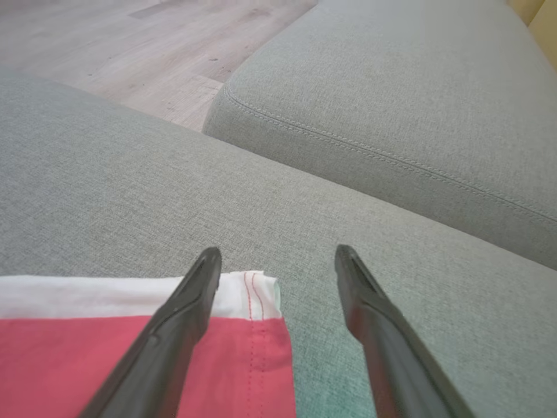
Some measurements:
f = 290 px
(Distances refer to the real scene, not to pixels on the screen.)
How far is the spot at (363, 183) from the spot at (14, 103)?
35.2 cm
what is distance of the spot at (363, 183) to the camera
35.4 cm
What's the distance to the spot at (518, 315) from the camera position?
15.8 cm
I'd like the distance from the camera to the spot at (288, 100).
36.2 cm
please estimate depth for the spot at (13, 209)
15.7 cm
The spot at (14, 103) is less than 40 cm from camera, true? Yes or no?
yes
